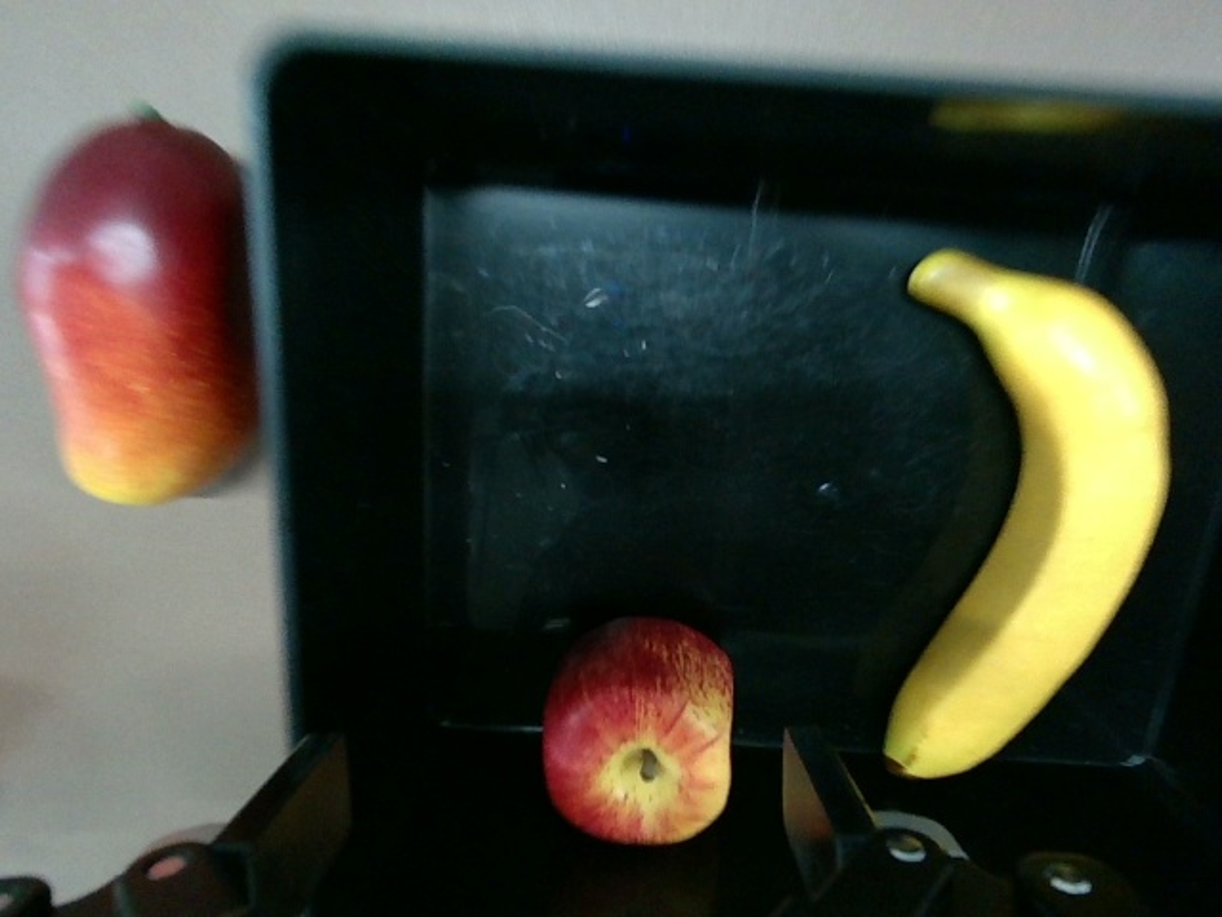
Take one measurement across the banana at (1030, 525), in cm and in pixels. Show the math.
Actual span ≈ 15.6 cm
Edges: (1020, 732), (1044, 277)
Apparent span = √((1044 − 1020)² + (732 − 277)²) = 456 px
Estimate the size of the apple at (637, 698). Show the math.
Actual span ≈ 7.3 cm
Edges: (637, 618), (637, 845)
Apparent span = 845 − 618 = 227 px
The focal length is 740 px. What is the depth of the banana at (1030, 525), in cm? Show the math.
Distance = focal length × actual span ÷ apparent span = 740 × 15.6 ÷ 456 = 25.3 cm
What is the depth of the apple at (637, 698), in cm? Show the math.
Distance = focal length × actual span ÷ apparent span = 740 × 7.3 ÷ 227 = 23.8 cm
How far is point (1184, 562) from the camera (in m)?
0.280
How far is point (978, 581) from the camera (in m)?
0.273
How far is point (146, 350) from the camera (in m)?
0.211
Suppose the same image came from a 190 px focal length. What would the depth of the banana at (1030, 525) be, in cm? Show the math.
Distance = focal length × actual span ÷ apparent span = 190 × 15.6 ÷ 456 = 6.5 cm
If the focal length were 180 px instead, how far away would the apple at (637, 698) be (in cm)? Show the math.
Distance = focal length × actual span ÷ apparent span = 180 × 7.3 ÷ 227 = 5.8 cm
